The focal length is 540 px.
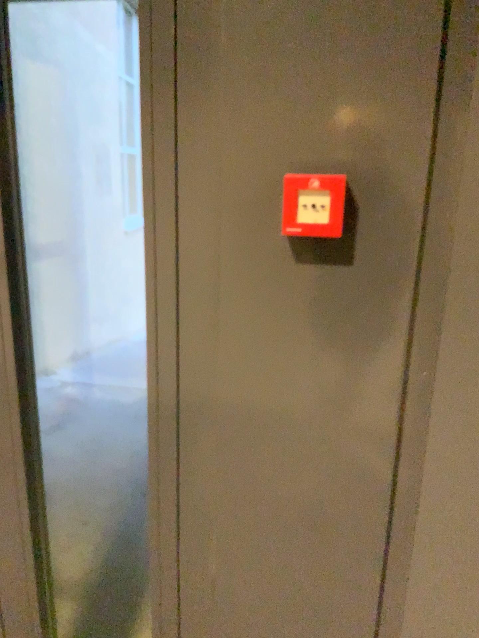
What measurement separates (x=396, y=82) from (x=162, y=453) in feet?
2.39

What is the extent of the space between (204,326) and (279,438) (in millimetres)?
234

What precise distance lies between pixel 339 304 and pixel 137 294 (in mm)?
2663

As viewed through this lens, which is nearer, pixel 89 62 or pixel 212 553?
pixel 212 553

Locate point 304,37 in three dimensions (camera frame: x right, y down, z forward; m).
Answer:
(0.09, -0.39, 0.76)

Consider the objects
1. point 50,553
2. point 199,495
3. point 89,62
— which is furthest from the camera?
point 89,62

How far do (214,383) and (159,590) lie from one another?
0.47 metres

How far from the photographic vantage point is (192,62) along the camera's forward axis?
0.80 metres

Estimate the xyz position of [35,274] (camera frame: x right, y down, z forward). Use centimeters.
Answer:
(-133, -25, 353)

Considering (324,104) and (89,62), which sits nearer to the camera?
(324,104)

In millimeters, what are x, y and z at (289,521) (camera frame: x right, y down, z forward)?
(91, 376, 968)

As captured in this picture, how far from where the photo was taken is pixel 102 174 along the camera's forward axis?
3.26 m

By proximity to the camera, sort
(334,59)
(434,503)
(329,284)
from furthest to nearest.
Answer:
(434,503), (329,284), (334,59)

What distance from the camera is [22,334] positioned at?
104 cm

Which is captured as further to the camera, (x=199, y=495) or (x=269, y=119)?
(x=199, y=495)

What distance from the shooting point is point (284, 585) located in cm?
101

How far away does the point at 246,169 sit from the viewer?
0.82m

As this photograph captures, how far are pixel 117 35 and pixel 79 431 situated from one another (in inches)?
90.2

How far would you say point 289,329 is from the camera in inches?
34.5

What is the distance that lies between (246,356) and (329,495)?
0.29 meters

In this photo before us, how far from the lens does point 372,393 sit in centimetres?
88

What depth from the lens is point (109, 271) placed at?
11.1 feet

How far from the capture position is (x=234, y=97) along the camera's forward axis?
0.80 meters
